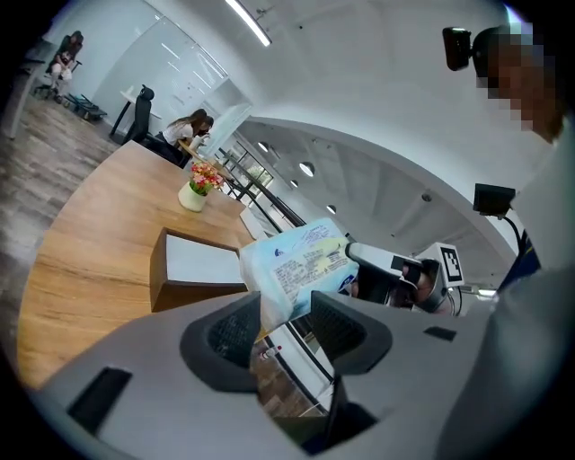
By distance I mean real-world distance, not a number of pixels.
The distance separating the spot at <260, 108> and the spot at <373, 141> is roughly 3.07m.
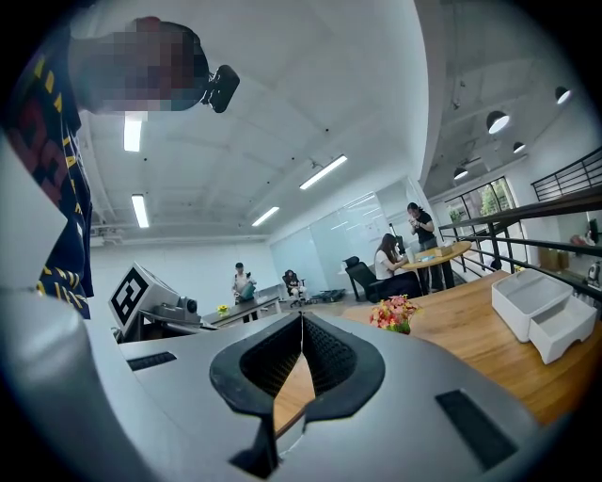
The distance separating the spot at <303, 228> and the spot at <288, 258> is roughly 1.20m.
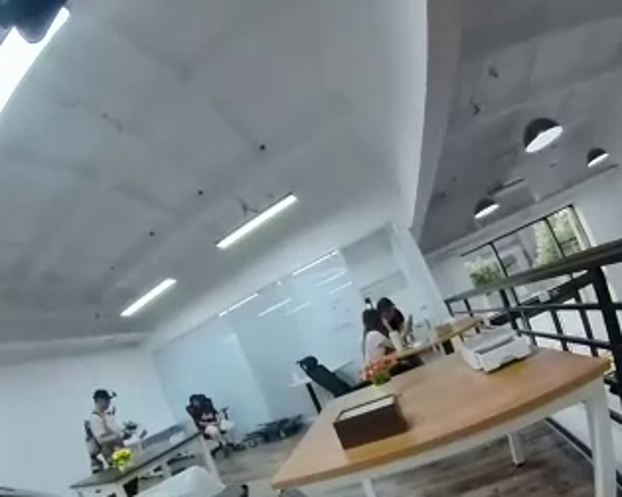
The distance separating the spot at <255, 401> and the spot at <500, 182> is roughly 6.30m.
